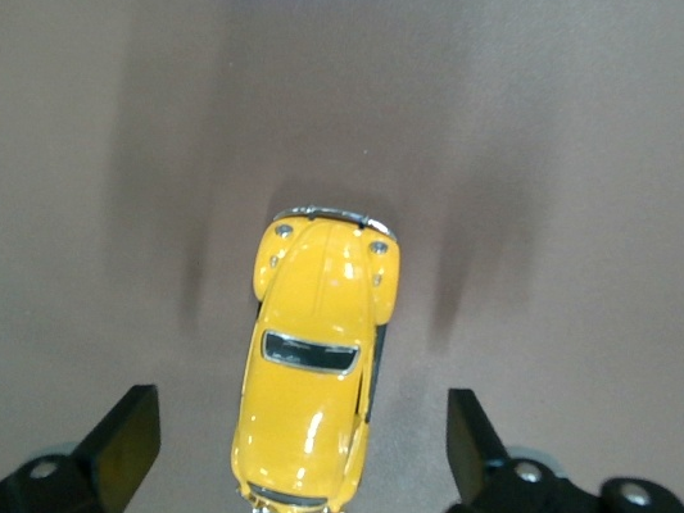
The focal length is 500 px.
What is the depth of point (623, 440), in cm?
17.7
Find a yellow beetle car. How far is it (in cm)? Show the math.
Location: (327, 264)
Opposite edges: (250, 353), (376, 377)
Size in pixels = √((376 - 250)² + (377 - 353)²) = 128 px
Real size ≈ 4.1 cm
Depth = focal length × real size / size in pixels = 500 × 4.1 / 128 = 16.0 cm
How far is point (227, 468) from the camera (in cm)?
19.4
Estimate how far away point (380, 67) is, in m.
0.170
